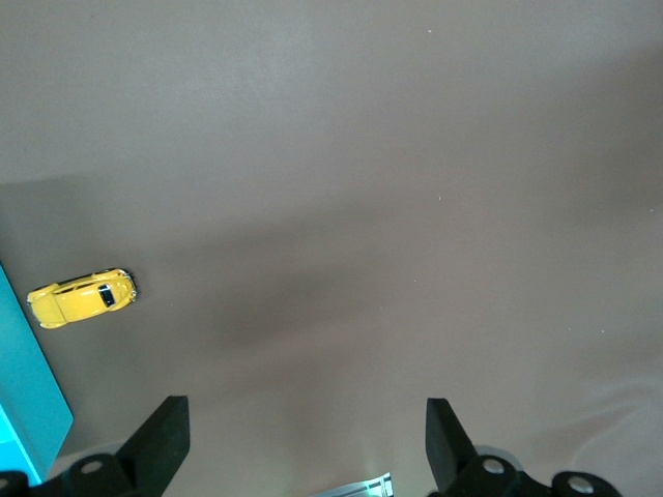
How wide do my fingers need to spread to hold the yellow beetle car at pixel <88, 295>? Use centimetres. For the yellow beetle car at pixel <88, 295>, the width is 4.6 cm.
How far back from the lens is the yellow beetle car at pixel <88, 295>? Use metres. Measured from the camera, the yellow beetle car at pixel <88, 295> is 0.438 m away.
